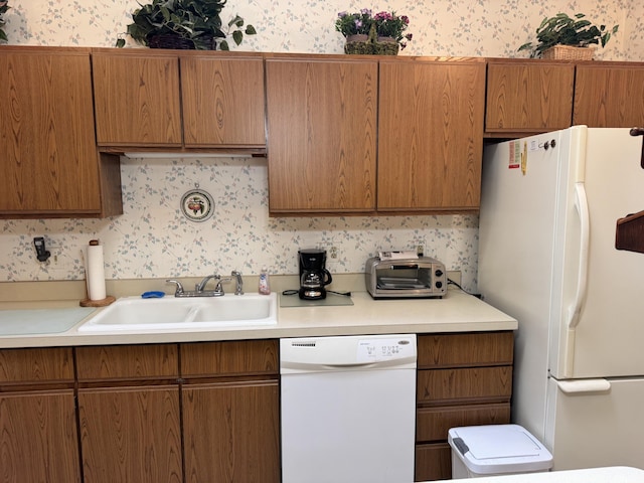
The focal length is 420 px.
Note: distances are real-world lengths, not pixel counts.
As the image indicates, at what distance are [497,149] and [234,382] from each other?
1709 millimetres

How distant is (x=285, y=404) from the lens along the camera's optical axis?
5.91 feet

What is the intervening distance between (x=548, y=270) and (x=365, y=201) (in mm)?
855

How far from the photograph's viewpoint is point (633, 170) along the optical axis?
1.60 m

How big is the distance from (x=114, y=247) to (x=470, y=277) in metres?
2.05

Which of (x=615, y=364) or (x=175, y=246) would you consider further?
(x=175, y=246)

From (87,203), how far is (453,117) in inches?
70.9

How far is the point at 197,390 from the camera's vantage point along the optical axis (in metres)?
1.80

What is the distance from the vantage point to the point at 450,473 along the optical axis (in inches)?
76.2

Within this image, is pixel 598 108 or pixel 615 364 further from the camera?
pixel 598 108

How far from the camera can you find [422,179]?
207 cm

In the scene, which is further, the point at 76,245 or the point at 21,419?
the point at 76,245

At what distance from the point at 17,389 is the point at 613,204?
8.27 feet

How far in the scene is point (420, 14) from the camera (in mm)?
2316

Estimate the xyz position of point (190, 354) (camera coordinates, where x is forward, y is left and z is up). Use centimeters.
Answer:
(178, 56, -48)

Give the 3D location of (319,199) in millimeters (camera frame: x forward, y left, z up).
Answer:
(2043, 12, 204)

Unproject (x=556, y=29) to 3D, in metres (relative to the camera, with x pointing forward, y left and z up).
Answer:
(2.18, -1.23, 1.11)

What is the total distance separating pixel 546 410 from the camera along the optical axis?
1748 millimetres

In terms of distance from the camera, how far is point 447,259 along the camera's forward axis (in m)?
2.49

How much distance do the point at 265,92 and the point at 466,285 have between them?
62.3 inches

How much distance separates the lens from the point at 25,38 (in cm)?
213
